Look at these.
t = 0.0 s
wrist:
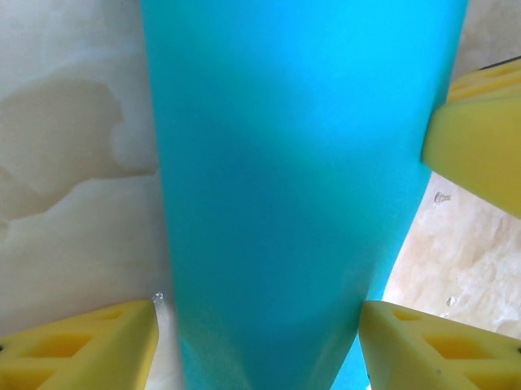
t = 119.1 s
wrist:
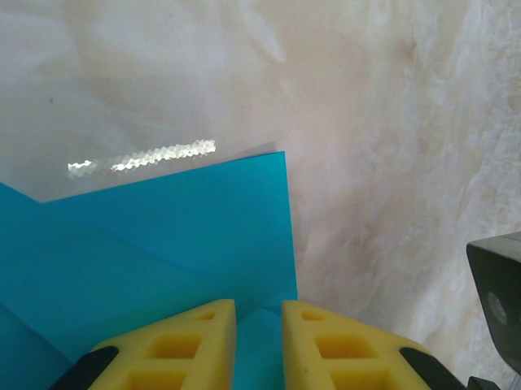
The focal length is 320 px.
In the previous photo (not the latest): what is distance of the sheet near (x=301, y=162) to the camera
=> I'd estimate 74 mm.
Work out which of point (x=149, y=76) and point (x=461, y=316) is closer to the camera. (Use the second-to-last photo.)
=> Point (x=149, y=76) is closest.
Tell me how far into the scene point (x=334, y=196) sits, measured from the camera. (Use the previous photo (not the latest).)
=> Estimated at 80 mm.
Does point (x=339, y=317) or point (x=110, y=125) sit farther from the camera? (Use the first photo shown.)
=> Point (x=339, y=317) sits farther back.
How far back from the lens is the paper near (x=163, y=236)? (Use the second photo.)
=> I'd estimate 78 mm.
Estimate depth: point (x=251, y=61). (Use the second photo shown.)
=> Depth: 88 mm.
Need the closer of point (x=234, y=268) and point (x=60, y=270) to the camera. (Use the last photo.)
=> Point (x=60, y=270) is closer to the camera.
